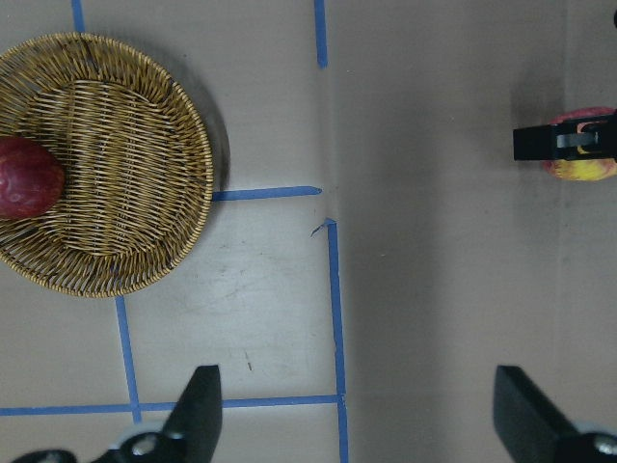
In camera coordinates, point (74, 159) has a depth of 0.465m.
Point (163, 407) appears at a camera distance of 0.534m.
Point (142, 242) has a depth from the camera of 0.482m.
